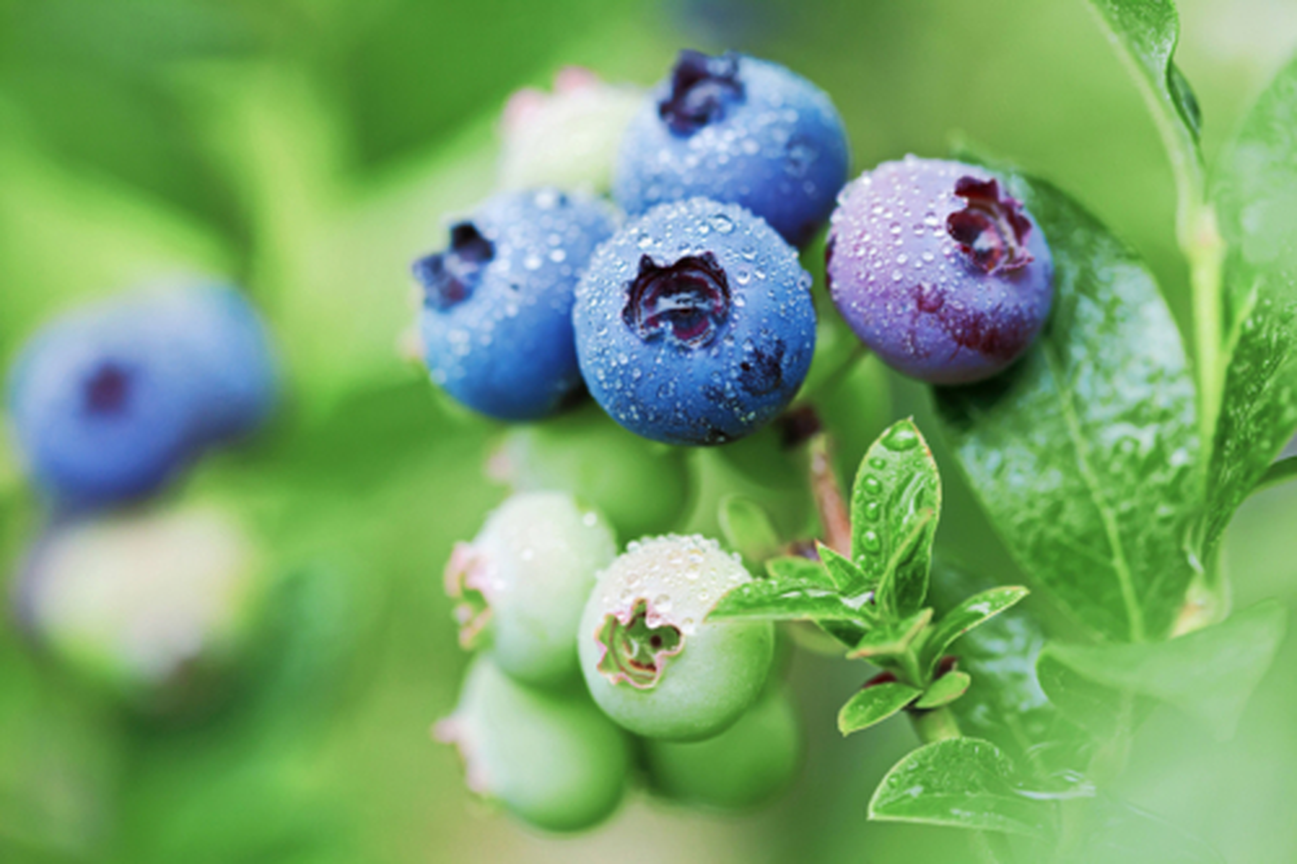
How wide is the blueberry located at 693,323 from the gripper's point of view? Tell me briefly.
The estimated width of the blueberry located at 693,323 is 0.6 inches.

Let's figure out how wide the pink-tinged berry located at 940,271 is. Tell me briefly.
The width of the pink-tinged berry located at 940,271 is 0.6 inches.

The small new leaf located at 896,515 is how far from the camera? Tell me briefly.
The distance from the camera to the small new leaf located at 896,515 is 3.8 inches.

